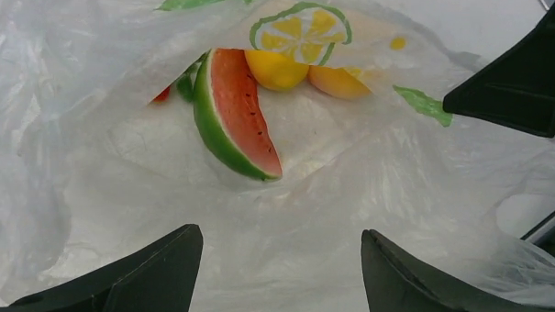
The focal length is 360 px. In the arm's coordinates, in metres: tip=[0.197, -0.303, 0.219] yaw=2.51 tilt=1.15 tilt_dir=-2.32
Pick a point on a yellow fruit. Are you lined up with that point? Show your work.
Yellow fruit: at (276, 71)
Spot straight below the gripper: (232, 263)
Gap right in the picture ≈ 0.028 m
Gap up in the picture ≈ 0.178 m
Picture right, in the arm's axes = (cos(yaw), sin(yaw)) = (cos(2.51), sin(2.51)) = (-0.807, 0.590)
Picture up, in the arm's axes = (-sin(yaw), cos(yaw)) = (-0.590, -0.807)
Move = gap right × picture right + gap up × picture up = 0.028 × (-0.807, 0.590) + 0.178 × (-0.590, -0.807) = (-0.128, -0.127) m
New position = tip + move = (0.197, -0.303) + (-0.128, -0.127) = (0.069, -0.430) m
Distance to move = √((-0.128)² + (-0.127)²) = 0.180 m
Lined up (within 0.02 m)? 0.180 ≥ 0.02, so no
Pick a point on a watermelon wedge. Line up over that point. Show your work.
Watermelon wedge: at (231, 123)
Spot straight below the gripper: (232, 263)
Gap right in the picture ≈ -0.011 m
Gap up in the picture ≈ 0.123 m
Picture right, in the arm's axes = (cos(yaw), sin(yaw)) = (cos(2.51), sin(2.51)) = (-0.807, 0.590)
Picture up, in the arm's axes = (-sin(yaw), cos(yaw)) = (-0.590, -0.807)
Move = gap right × picture right + gap up × picture up = -0.011 × (-0.807, 0.590) + 0.123 × (-0.590, -0.807) = (-0.064, -0.106) m
New position = tip + move = (0.197, -0.303) + (-0.064, -0.106) = (0.133, -0.409) m
Distance to move = √((-0.064)² + (-0.106)²) = 0.124 m
Lined up before the move (within 0.02 m)? 0.124 ≥ 0.02, so no
